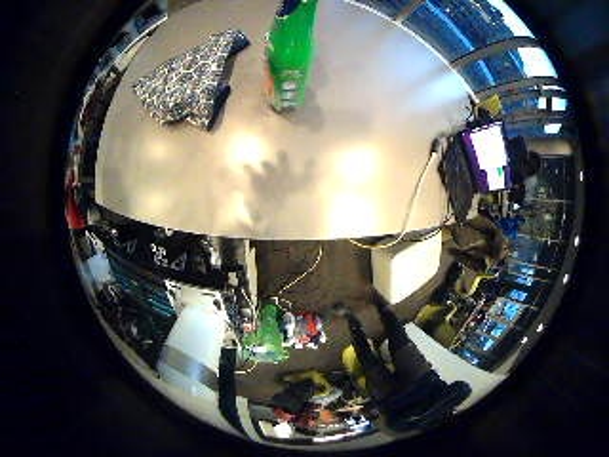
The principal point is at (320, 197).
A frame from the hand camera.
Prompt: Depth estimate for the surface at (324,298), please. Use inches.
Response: 39.8 inches.

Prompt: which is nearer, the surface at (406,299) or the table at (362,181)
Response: The table at (362,181).

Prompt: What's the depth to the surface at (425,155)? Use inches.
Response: 15.5 inches.

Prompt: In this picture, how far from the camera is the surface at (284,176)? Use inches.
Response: 10.5 inches.

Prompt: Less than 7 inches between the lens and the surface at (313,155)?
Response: No.

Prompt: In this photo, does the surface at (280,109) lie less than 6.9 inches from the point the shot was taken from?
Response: No.

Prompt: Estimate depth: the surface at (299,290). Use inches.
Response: 37.5 inches.

